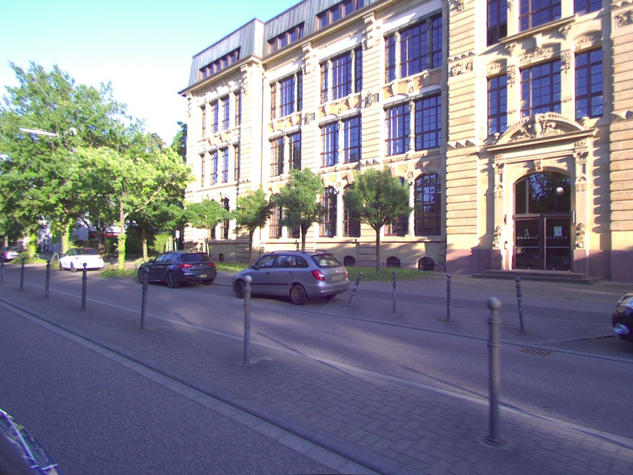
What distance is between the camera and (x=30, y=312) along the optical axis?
8487 mm

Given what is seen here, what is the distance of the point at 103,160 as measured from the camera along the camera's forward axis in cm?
2074

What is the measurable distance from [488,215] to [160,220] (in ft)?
76.9

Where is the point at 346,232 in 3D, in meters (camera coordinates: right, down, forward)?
(2.14, -0.35, 27.83)

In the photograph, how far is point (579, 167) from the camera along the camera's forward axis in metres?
16.9

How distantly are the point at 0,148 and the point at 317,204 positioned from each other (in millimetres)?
18803

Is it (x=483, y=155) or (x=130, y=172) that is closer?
(x=483, y=155)

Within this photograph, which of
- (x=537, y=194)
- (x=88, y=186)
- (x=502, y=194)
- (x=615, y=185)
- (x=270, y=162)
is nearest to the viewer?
(x=615, y=185)

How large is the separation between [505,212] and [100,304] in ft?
57.1

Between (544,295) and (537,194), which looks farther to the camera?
(537,194)

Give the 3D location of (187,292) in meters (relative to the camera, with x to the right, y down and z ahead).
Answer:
(-4.60, 1.92, 14.32)

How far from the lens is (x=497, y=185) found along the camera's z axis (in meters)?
19.2

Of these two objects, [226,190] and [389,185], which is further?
[226,190]

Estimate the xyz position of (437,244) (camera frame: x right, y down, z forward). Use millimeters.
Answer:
(6770, 389, 21819)

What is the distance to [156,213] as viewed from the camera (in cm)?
3529

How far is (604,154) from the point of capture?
16.3m

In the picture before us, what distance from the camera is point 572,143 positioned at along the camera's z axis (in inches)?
673

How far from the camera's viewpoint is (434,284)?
51.1 ft

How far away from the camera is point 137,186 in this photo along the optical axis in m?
24.6

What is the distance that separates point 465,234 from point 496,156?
404cm

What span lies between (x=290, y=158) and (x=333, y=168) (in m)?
9.66

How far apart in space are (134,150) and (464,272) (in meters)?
25.2

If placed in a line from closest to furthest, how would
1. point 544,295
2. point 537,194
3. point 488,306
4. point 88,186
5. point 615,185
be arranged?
point 488,306
point 544,295
point 615,185
point 88,186
point 537,194
